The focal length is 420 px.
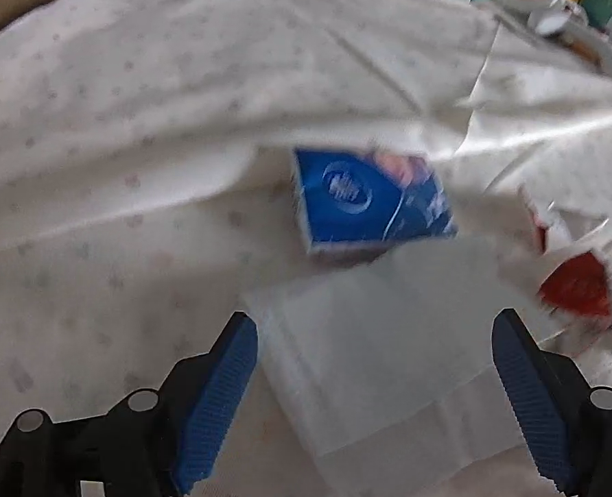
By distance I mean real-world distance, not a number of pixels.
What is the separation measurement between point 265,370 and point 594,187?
274mm

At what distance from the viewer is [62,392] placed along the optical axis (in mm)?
137

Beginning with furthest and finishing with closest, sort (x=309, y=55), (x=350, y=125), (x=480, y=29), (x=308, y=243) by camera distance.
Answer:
(x=480, y=29) > (x=309, y=55) > (x=350, y=125) > (x=308, y=243)

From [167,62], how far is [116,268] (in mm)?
162

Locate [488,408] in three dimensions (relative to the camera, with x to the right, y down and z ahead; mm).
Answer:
(67, 64, 144)

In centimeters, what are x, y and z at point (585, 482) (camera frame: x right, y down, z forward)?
(4.4, 4.1, 5.1)

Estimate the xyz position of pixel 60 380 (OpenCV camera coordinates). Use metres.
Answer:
(-0.097, 0.052, 0.139)

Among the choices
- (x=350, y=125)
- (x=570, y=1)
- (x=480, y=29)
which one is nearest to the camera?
(x=350, y=125)

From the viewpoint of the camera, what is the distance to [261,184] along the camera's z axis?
0.207 metres

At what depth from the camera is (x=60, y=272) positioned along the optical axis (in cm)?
16.4

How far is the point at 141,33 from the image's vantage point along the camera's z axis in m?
0.281

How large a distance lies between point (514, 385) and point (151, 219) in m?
0.163

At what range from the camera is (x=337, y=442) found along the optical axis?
13.6 centimetres

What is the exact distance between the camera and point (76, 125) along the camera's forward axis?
21.3 cm

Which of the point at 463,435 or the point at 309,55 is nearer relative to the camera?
the point at 463,435

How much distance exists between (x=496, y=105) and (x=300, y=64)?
0.513 ft

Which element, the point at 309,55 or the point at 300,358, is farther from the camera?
the point at 309,55

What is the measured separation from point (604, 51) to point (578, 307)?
447 mm

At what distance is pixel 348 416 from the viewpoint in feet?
0.458

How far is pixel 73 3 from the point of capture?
286 millimetres

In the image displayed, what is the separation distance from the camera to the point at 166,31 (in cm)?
28.6
